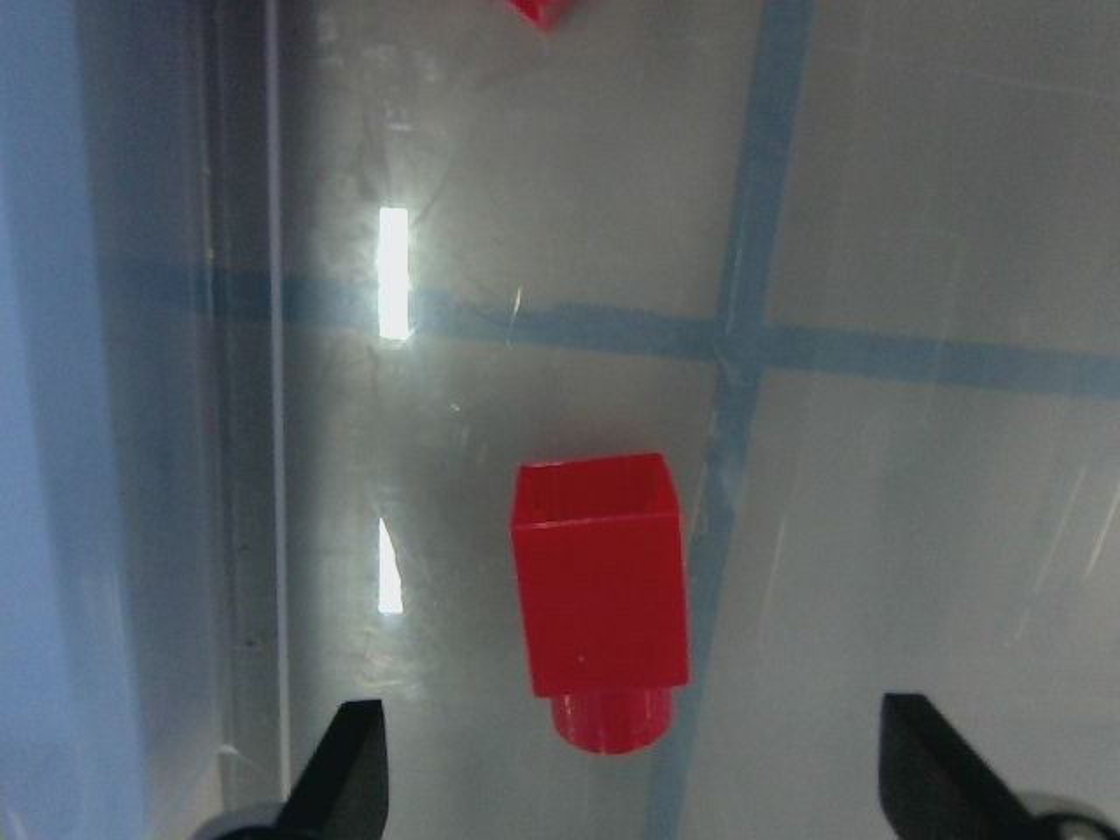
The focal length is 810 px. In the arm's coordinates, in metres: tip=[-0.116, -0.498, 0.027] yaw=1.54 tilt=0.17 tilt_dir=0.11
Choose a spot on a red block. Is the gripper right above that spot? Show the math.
Red block: pixel (599, 604)
Spot straight below the gripper: (627, 714)
Gap right in the picture: about -0.006 m
Gap up in the picture: about 0.027 m
Picture right, in the arm's axes = (cos(yaw), sin(yaw)) = (cos(1.54), sin(1.54)) = (0.031, 1.000)
Picture up, in the arm's axes = (-sin(yaw), cos(yaw)) = (-1.000, 0.031)
Move = gap right * picture right + gap up * picture up = -0.006 * (0.031, 1.000) + 0.027 * (-1.000, 0.031) = (-0.027, -0.005) m
Goal = tip + move = (-0.116, -0.498) + (-0.027, -0.005) = (-0.143, -0.503) m
Length of the move = sqrt((-0.027)^2 + (-0.005)^2) = 0.027 m
Lined up (within 0.02 m)? 0.027 >= 0.02, so no
